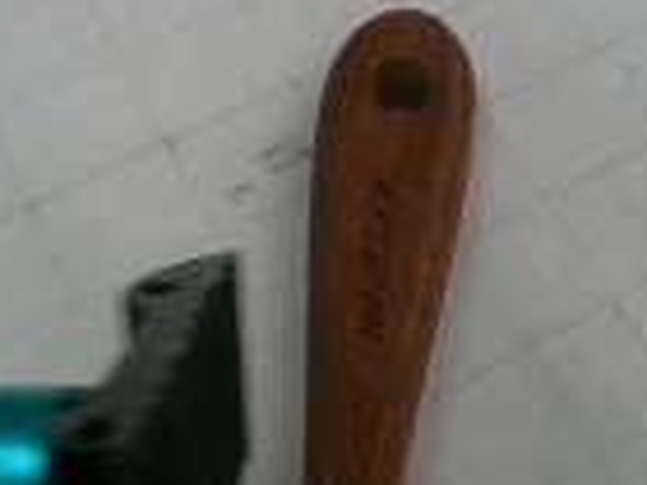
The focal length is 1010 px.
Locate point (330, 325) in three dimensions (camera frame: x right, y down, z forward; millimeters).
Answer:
(1, 11, 135)

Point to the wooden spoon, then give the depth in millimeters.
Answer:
(376, 408), 129 millimeters

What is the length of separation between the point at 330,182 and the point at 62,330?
0.046m

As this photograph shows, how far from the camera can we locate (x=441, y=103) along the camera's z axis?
14.9 cm

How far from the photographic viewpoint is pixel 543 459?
0.137m

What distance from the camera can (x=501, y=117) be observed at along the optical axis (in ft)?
0.537

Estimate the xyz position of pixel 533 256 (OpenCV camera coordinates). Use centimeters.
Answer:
(3.2, 0.2, 15.2)

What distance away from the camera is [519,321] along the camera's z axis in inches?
5.79

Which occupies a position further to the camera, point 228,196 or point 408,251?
point 228,196

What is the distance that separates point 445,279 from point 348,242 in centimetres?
1.5

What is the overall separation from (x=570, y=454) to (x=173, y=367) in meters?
0.076

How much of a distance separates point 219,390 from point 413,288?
50 millimetres

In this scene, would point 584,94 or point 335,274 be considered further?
point 584,94

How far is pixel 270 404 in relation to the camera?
0.144m

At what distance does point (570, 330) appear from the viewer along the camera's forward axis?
14.6 cm

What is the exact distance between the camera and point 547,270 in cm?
15.1

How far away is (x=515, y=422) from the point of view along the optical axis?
0.460 feet

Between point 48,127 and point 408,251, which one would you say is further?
point 48,127
